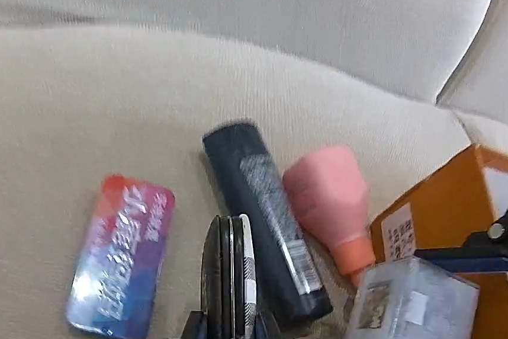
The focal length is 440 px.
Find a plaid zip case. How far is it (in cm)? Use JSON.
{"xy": [241, 272], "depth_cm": 12.9}
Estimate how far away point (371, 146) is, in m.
0.324
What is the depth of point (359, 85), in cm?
36.9
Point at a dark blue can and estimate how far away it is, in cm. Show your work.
Pixel: (264, 231)
Edges: (225, 123), (308, 324)
Apparent size = √((308 − 225)² + (324 − 123)²) = 217 px
True size ≈ 11.8 cm
Distance = focal length × true size / apparent size = 440 × 11.8 / 217 = 23.9 cm
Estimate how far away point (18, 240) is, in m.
0.200
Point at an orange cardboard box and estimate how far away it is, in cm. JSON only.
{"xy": [471, 201], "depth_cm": 19.3}
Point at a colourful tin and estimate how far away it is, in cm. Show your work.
Pixel: (122, 261)
Edges: (81, 248), (161, 268)
Apparent size = √((161 − 81)² + (268 − 248)²) = 82 px
True size ≈ 3.9 cm
Distance = focal length × true size / apparent size = 440 × 3.9 / 82 = 20.9 cm
